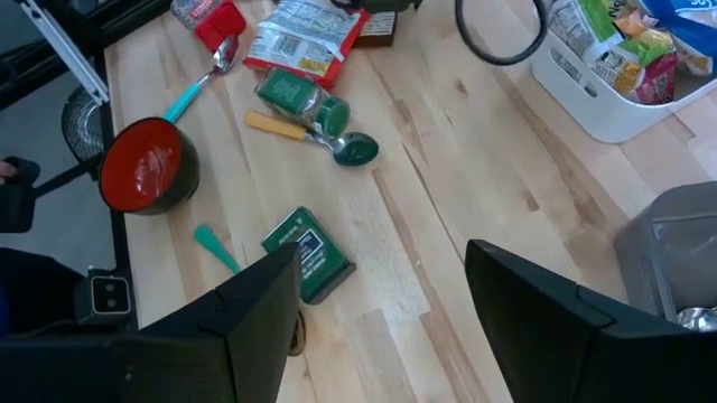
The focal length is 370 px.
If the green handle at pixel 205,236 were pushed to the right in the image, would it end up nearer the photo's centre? yes
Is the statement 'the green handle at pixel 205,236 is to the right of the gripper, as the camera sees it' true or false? false
